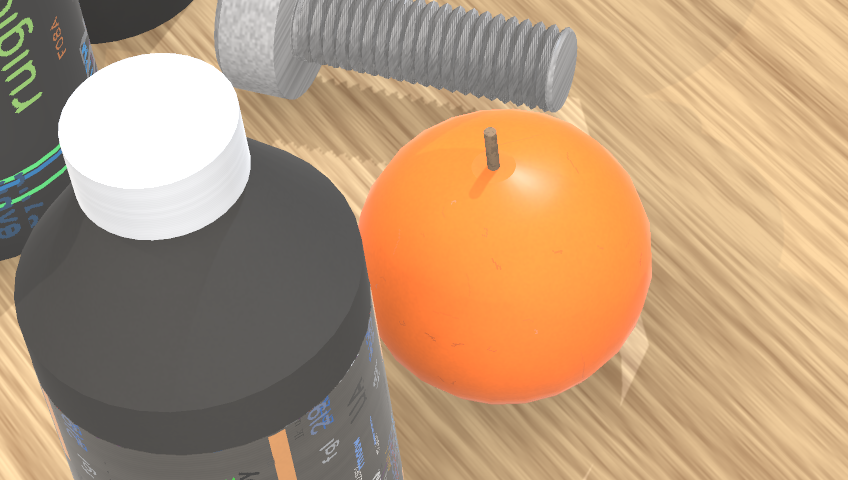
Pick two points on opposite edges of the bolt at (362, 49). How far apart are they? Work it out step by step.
Actual size ≈ 8.2 cm
Opposite edges: (214, 42), (575, 60)
Size in the image = √((575 − 214)² + (60 − 42)²) = 361 px
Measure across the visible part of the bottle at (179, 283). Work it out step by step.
Actual size ≈ 6.1 cm
Opposite edges: (16, 312), (363, 251)
Size in the image = √((363 − 16)² + (312 − 251)²) = 352 px
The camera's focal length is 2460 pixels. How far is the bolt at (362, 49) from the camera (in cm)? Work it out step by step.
Depth = focal length × actual size / size in the image = 2460 × 8.2 / 361 = 55.9 cm
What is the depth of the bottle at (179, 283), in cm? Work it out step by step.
Depth = focal length × actual size / size in the image = 2460 × 6.1 / 352 = 42.6 cm
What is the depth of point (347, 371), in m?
0.431
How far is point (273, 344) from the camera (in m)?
0.414
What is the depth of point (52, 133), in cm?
53.1
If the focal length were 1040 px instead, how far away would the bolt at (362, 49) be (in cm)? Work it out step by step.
Depth = focal length × actual size / size in the image = 1040 × 8.2 / 361 = 23.6 cm
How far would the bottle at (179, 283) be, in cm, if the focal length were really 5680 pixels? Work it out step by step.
Depth = focal length × actual size / size in the image = 5680 × 6.1 / 352 = 98.4 cm
